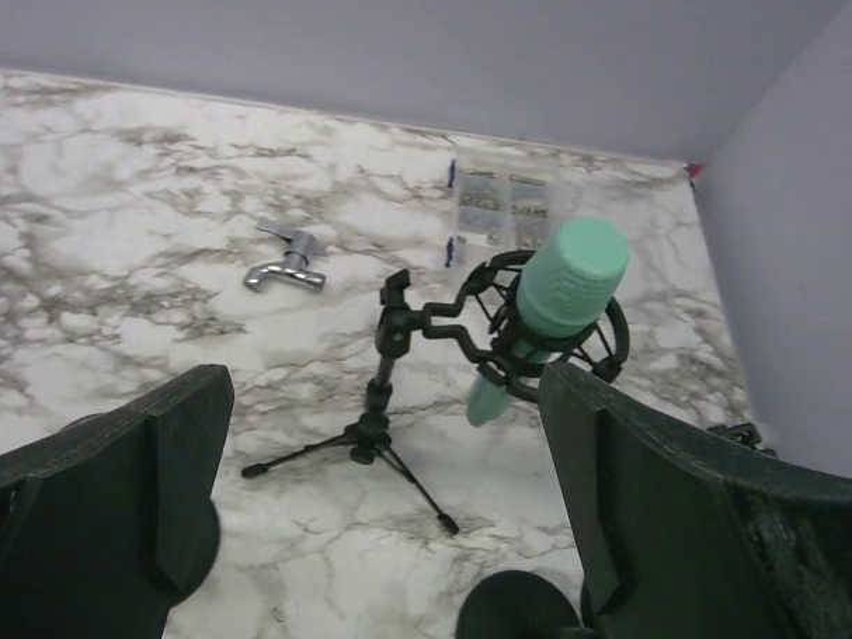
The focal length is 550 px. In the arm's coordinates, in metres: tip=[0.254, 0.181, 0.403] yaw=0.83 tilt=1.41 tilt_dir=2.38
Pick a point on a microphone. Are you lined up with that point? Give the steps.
Microphone: pixel (573, 274)
Spot straight below the gripper: (353, 555)
Error right in the picture: about 0.089 m
Error up in the picture: about 0.080 m
Picture right, in the arm's axes = (cos(yaw), sin(yaw)) = (cos(0.83), sin(0.83)) = (0.675, 0.738)
Picture up, in the arm's axes = (-sin(yaw), cos(yaw)) = (-0.738, 0.675)
Move = error right * picture right + error up * picture up = 0.089 * (0.675, 0.738) + 0.080 * (-0.738, 0.675) = (0.001, 0.120) m
Goal = tip + move = (0.254, 0.181) + (0.001, 0.120) = (0.255, 0.301) m
Distance to move = sqrt(0.001^2 + 0.120^2) = 0.120 m
Lined up (within 0.02 m)? 0.120 >= 0.02, so no
